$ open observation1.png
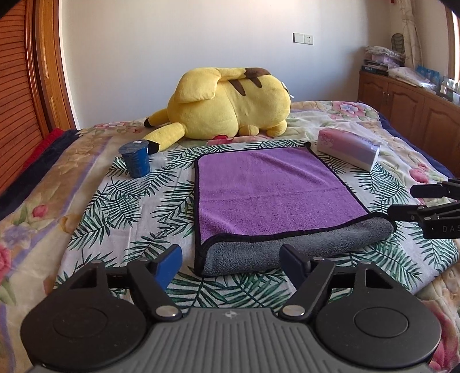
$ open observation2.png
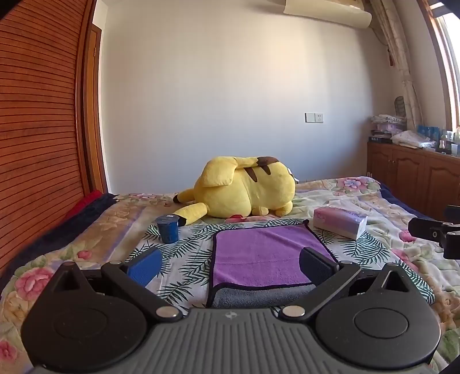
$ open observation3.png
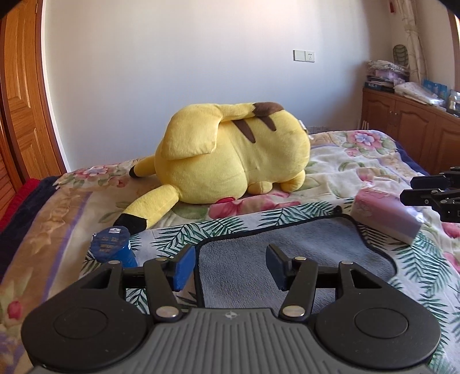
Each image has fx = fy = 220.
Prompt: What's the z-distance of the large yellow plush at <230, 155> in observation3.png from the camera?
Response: I'd estimate 17.5 inches.

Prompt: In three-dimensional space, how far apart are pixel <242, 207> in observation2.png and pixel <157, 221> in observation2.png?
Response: Somewhere around 12.1 inches.

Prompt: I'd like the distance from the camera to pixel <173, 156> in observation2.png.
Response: Roughly 66.4 inches.

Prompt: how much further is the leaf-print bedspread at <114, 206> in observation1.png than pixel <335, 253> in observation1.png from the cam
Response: About 4.1 inches further away.

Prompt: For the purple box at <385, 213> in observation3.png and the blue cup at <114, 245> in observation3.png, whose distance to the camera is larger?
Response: The farther one is the purple box.

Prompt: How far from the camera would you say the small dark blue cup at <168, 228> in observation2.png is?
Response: Around 21.1 inches.

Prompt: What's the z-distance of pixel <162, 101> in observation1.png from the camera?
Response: It's about 57.2 inches away.

